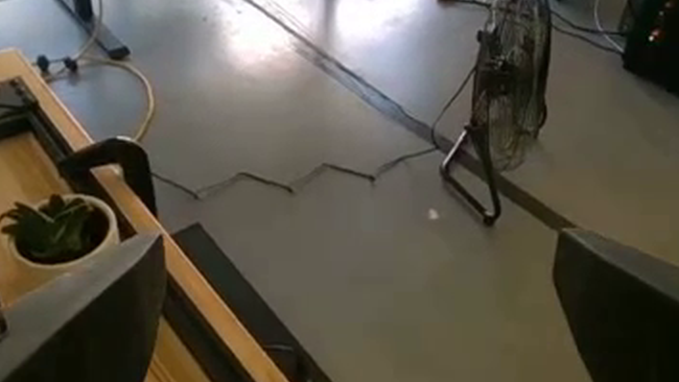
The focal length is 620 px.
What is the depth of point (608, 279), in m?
0.090
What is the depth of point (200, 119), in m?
2.166
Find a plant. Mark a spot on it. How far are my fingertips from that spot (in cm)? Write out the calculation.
Where the fingertips would meet: pixel (373, 251), depth ~ 10.9 cm
Plant: pixel (52, 231), depth ~ 44.4 cm
Forward = object depth - fingertip depth = 44.4 - 10.9 = 33.5 cm
Right of the fingertips ~ -19.7 cm
Down from the fingertips ~ 4.3 cm
Distance = sqrt(forward**2 + right**2 + down**2) = sqrt(33.5**2 + (-19.7)**2 + 4.3**2) = 39.1 cm
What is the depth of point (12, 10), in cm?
271.2
